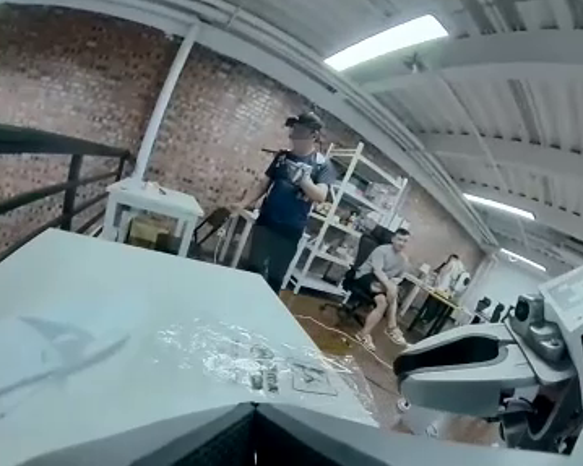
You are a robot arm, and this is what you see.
1. What's the depth of the point at 224,195 in this frame? A rough figure will do.
305 cm
2. Which has the larger distance to the camera, the point at 91,409 or the bag at pixel 252,354?
the bag at pixel 252,354
3. Relative to the point at 273,332, how far back does the point at 254,291 sit? A rough figure will do.
16 cm
4. Estimate the camera's range to the point at 312,98. A rough figure will do.
323 cm
